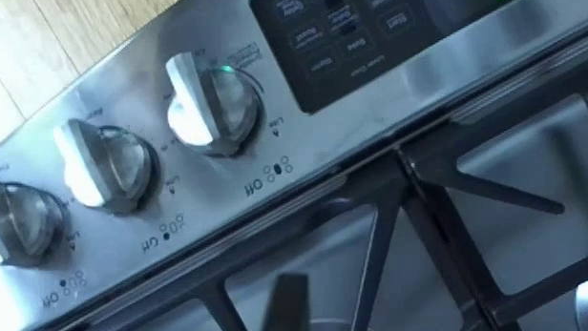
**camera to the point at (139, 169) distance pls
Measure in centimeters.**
41.4 cm

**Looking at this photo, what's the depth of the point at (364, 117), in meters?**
0.398 m

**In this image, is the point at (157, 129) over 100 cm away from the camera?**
no

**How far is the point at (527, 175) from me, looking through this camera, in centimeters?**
38.7 cm

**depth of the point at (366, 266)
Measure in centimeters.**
38.8 cm

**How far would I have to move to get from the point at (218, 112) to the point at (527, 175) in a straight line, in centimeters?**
17.6 cm

